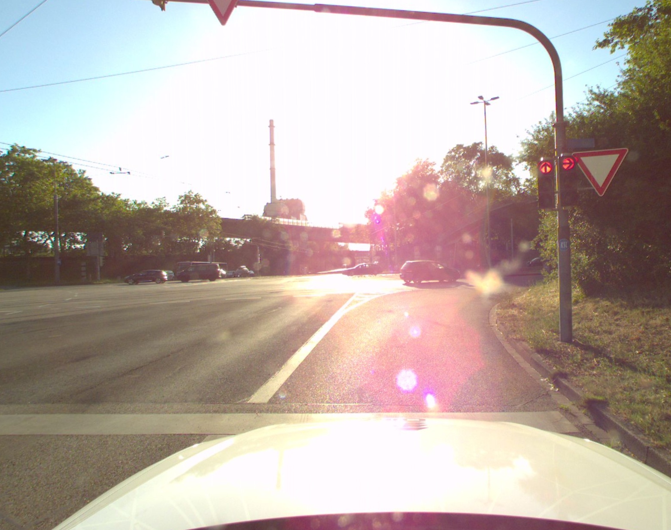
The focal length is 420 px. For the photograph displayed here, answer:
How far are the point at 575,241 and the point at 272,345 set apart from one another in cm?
755

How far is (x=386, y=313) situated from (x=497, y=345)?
4975 millimetres

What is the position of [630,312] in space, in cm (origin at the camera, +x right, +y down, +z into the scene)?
(564, 89, 729)

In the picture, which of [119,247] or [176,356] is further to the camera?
[119,247]

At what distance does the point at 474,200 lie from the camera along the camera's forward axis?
74.8 metres

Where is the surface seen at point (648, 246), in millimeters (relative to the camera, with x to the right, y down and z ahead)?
(6354, -356, 7692)

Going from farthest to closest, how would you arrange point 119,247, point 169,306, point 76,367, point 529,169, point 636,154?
1. point 119,247
2. point 169,306
3. point 529,169
4. point 636,154
5. point 76,367

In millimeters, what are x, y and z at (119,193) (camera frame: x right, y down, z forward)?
(-33129, -11012, 69852)

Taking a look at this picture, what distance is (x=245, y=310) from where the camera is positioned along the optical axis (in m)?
14.2

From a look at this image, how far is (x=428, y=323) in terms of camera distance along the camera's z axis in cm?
990

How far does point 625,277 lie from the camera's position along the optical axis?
29.2 ft

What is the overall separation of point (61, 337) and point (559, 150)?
11.0 meters

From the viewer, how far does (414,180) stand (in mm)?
76833

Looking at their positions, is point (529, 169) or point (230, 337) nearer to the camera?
point (230, 337)

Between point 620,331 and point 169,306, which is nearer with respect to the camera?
point 620,331

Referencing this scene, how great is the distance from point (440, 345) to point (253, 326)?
5.10m

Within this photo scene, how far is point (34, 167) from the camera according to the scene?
60630 mm

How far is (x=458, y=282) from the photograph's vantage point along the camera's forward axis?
26369mm

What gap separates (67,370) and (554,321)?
8080 millimetres

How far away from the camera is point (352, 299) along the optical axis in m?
17.0

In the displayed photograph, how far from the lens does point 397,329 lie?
364 inches

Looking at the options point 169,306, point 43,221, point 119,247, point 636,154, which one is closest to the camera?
point 636,154

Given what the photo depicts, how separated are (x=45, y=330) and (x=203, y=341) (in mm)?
5293
